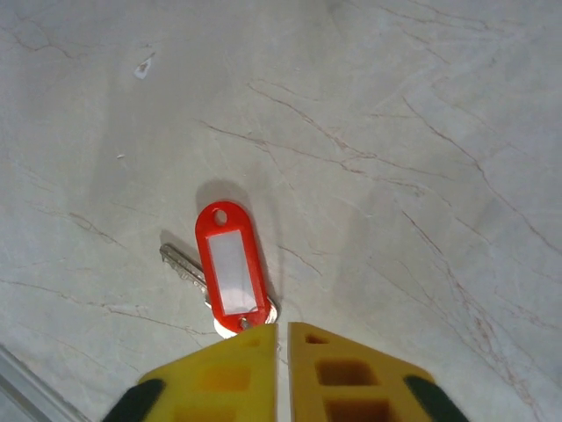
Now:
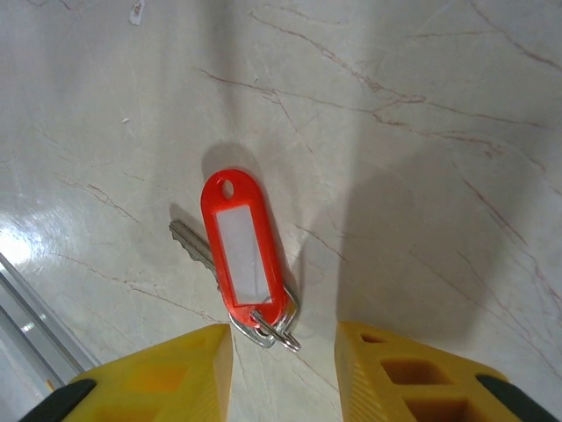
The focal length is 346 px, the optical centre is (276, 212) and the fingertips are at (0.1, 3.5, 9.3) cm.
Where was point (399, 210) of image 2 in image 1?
[358, 233]
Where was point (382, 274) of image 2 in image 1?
[346, 281]
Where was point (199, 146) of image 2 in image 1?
[194, 181]
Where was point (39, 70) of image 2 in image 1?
[24, 105]
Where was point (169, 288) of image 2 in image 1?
[152, 308]
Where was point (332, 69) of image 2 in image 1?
[311, 131]
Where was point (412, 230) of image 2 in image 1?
[368, 247]
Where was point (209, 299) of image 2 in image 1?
[195, 314]
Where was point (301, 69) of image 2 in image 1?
[287, 128]
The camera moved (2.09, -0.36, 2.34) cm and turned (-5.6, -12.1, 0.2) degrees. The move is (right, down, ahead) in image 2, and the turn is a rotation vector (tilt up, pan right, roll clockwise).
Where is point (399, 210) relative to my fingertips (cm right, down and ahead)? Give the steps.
Same point in image 1: (358, 233)
Lens distortion: small
With the camera's turn undone = (358, 233) rotated by (5.6, 12.1, -0.2) degrees = (440, 199)
Parallax in x = 440 − 399 = 41 px
Pixels from centre = 440 − 276 = 164 px
Depth = (focal length × move right − pixels from centre × move ahead) / parallax = (346 × 2.09 − 164 × 2.34) / 41 = (723.14 − 383.76) / 41 = 339.38 / 41 = 8.3 cm
Right of the camera = (x − centre x) × depth / focal length = (399 − 276) × 8.3 / 346 = 3.0 cm
Down from the camera = (y − centre y) × depth / focal length = (210 − 212) × 8.3 / 346 = 0.0 cm
Offset = (right, down, depth) − fingertips = (3.0, 0.0, 8.3) − (0.1, 3.5, 9.3) = (2.9, -3.5, -1.0) cm
Would the fingertips close on that exact spot? no
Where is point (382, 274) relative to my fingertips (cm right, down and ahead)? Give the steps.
Same point in image 1: (346, 281)
Lens distortion: small
With the camera's turn undone = (346, 281) rotated by (5.6, 12.1, -0.2) degrees = (425, 249)
Parallax in x = 425 − 382 = 43 px
Pixels from centre = 425 − 276 = 149 px
Depth = (focal length × move right − pixels from centre × move ahead) / parallax = (346 × 2.09 − 149 × 2.34) / 43 = (723.14 − 348.66) / 43 = 374.48 / 43 = 8.7 cm
Right of the camera = (x − centre x) × depth / focal length = (382 − 276) × 8.7 / 346 = 2.7 cm
Down from the camera = (y − centre y) × depth / focal length = (274 − 212) × 8.7 / 346 = 1.6 cm
Offset = (right, down, depth) − fingertips = (2.7, 1.6, 8.7) − (0.1, 3.5, 9.3) = (2.6, -1.9, -0.6) cm
Would the fingertips close on that exact spot? no
